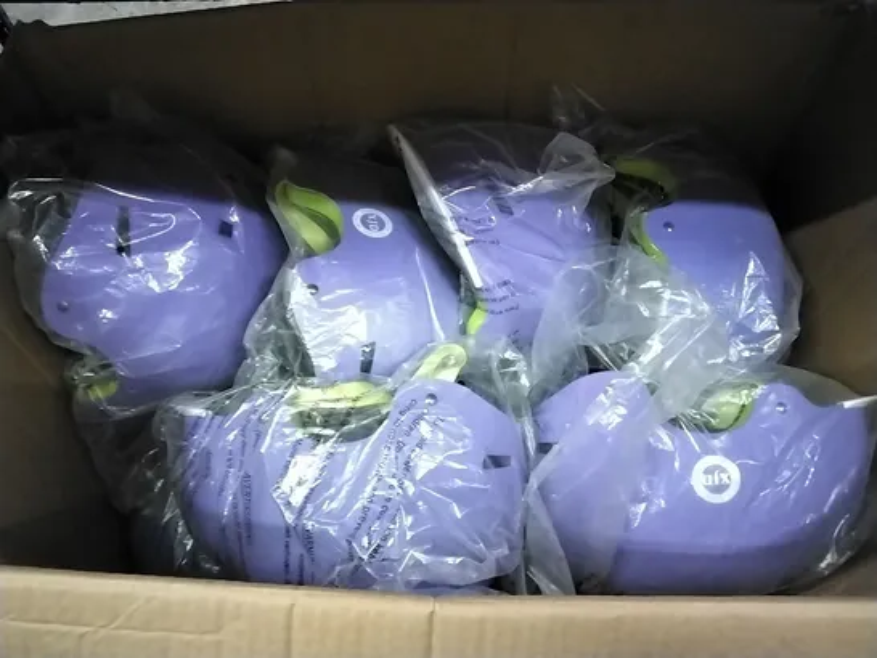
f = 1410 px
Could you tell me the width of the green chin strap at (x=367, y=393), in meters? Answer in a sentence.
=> I'd estimate 0.027 m.
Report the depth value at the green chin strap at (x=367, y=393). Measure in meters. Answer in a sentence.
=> It's 1.034 m away.
